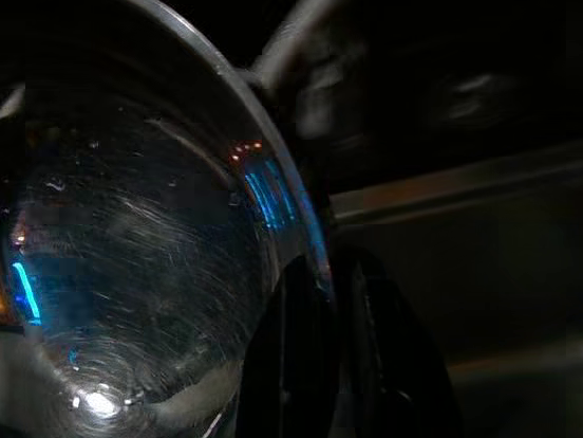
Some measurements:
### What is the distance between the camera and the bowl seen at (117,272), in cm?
Roughly 13.6 cm.

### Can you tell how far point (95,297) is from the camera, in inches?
About 5.4 in from the camera.

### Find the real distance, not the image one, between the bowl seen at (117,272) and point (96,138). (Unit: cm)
~4.2 cm

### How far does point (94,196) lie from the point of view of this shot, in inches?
It's 5.3 in away.

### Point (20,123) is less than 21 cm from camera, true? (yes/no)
Yes

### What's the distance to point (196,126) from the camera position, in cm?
Close to 11.6 cm.

